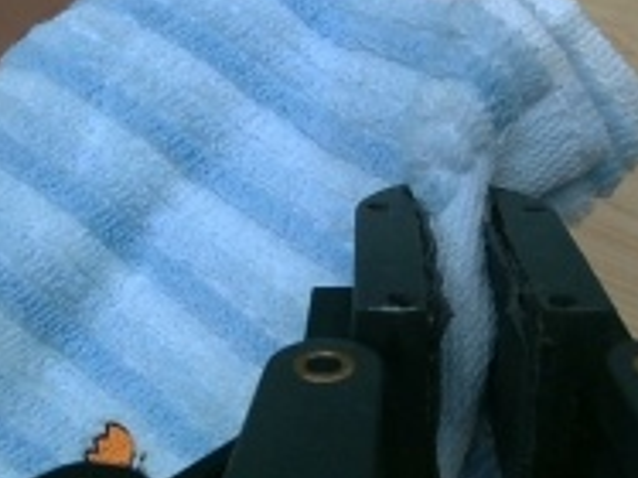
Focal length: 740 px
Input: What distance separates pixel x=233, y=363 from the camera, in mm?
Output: 105 millimeters
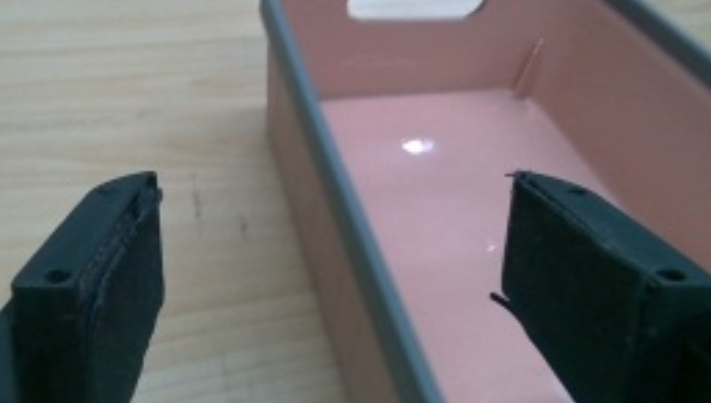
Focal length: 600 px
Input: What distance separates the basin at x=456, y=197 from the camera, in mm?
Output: 324 millimeters
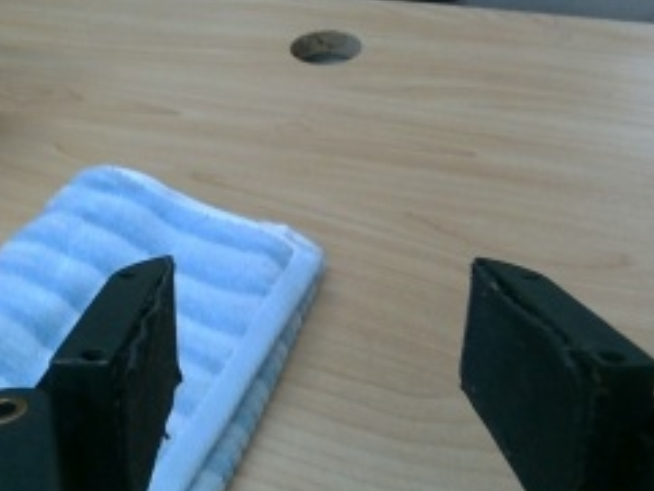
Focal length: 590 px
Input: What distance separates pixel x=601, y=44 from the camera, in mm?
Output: 407 millimeters
